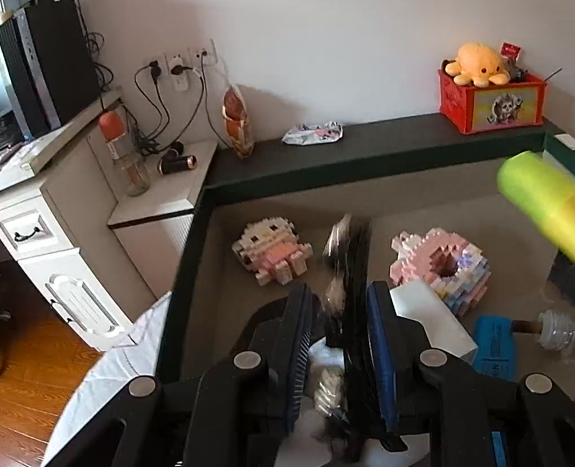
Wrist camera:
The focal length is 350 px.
(1) I want to know how far the point at [258, 92] is from the camera. (in millimetres) Reply in plain English.
Solution: Along the camera's viewing axis, the point at [258, 92] is 1086 millimetres out.
(2) Camera-wise, the point at [362, 445] or the point at [186, 393], which is closer? Reply in plain English.
Solution: In the depth comparison of the point at [362, 445] and the point at [186, 393], the closer one is the point at [186, 393].
(3) Depth reading at the point at [198, 244] in millimetres? Reply in plain English.
Solution: In camera coordinates, the point at [198, 244] has a depth of 220 millimetres.
(4) From this vantage point, how far off is the point at [303, 415] in millimetres? Reply in plain English.
Solution: The range from the camera to the point at [303, 415] is 105 millimetres.
(5) How far off is the point at [532, 447] from whoever took this picture in millimetres? Reply in plain English.
Solution: Relative to the camera, the point at [532, 447] sits at a depth of 47 millimetres.
